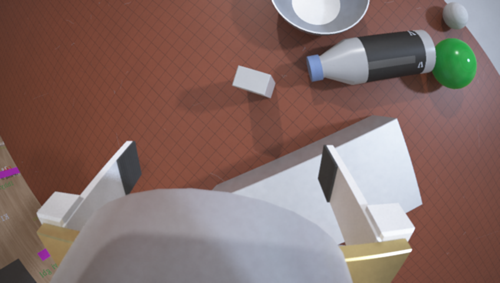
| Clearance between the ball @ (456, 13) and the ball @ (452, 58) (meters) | 0.027 |
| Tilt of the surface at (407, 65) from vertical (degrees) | 53 |
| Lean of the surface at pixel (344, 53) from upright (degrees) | 60 |
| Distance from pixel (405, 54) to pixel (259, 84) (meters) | 0.170 |
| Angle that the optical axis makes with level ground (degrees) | 78 |
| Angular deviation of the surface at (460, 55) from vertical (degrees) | 68 |
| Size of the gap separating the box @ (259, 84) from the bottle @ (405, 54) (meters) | 0.043 |
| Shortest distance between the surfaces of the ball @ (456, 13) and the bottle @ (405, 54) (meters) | 0.063 |
